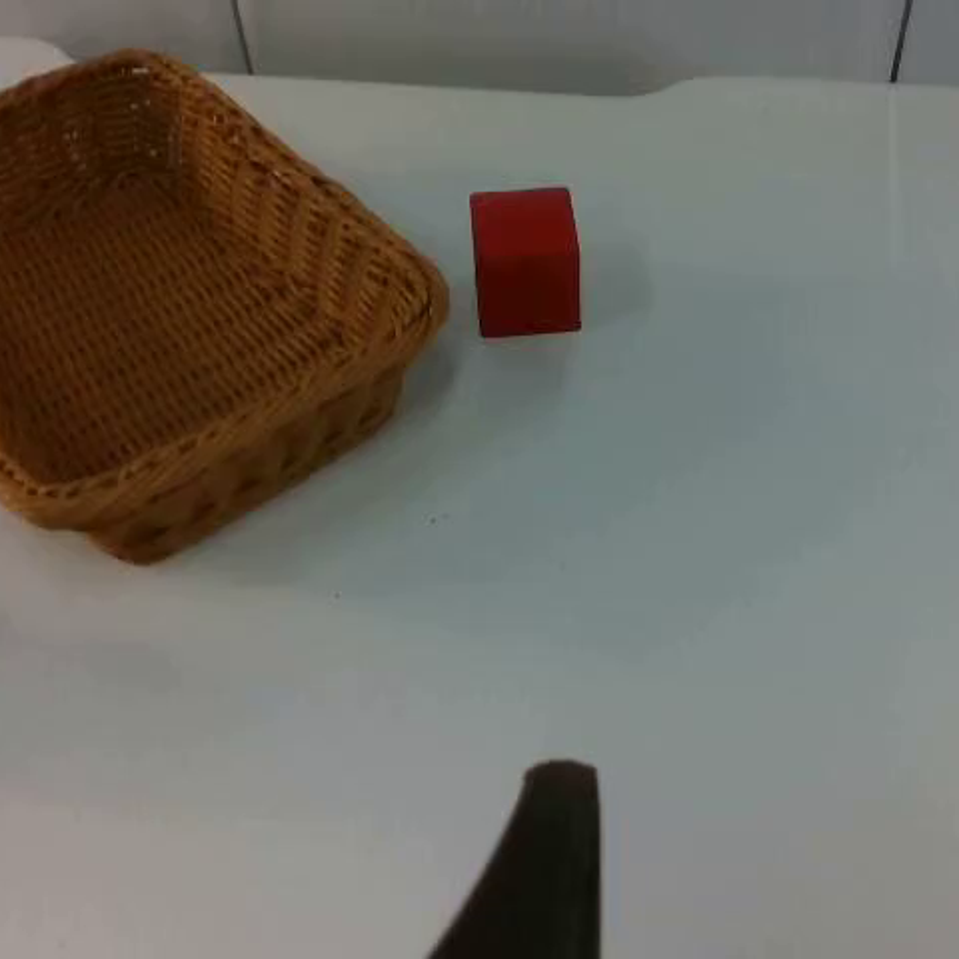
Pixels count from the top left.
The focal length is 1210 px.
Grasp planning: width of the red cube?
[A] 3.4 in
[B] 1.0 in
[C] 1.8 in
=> [C] 1.8 in
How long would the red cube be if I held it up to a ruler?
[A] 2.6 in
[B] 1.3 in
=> [A] 2.6 in
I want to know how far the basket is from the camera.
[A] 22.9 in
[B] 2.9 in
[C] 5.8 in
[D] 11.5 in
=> [A] 22.9 in
